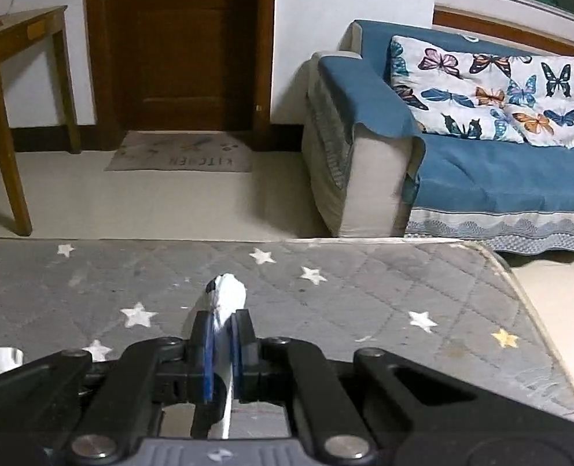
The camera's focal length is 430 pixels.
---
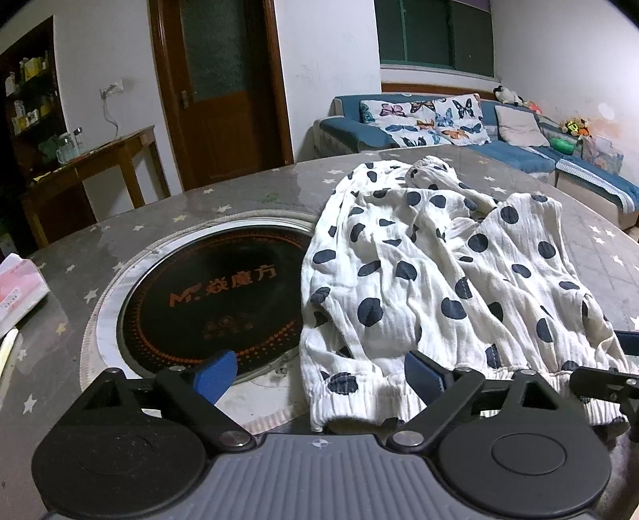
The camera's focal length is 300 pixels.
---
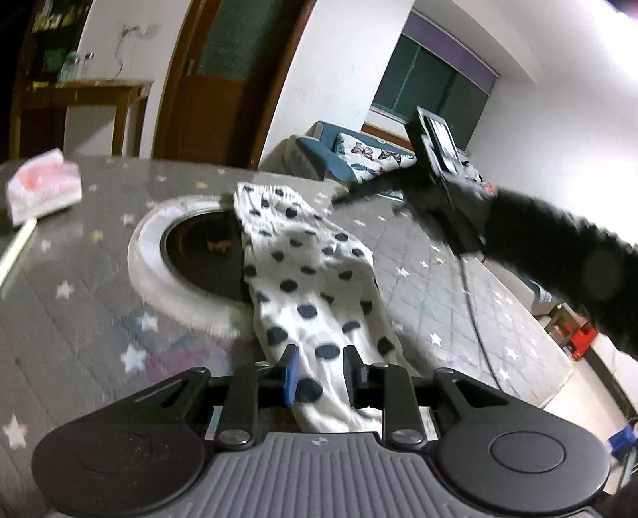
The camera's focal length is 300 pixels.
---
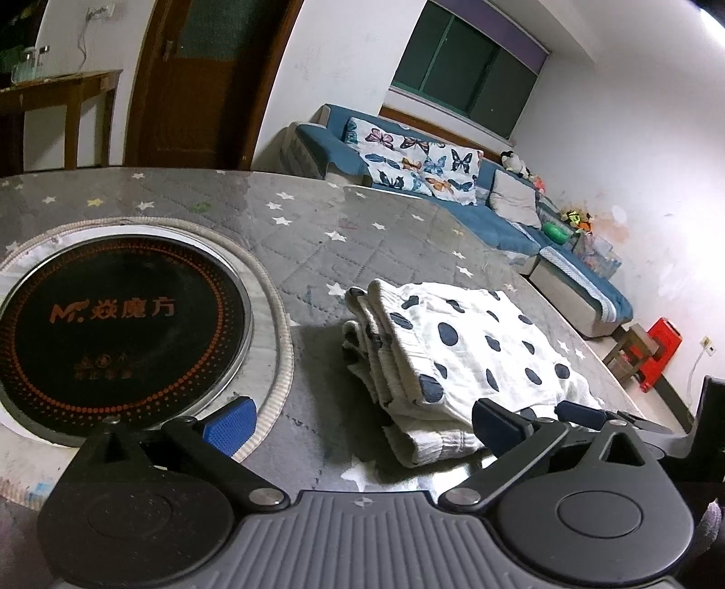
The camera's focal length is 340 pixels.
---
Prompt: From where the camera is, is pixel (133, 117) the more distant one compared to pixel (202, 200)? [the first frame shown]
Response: yes

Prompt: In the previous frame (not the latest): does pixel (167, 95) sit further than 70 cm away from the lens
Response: yes

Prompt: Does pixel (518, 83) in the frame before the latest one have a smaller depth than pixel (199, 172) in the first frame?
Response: no

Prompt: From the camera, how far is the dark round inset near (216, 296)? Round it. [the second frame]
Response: 27 cm

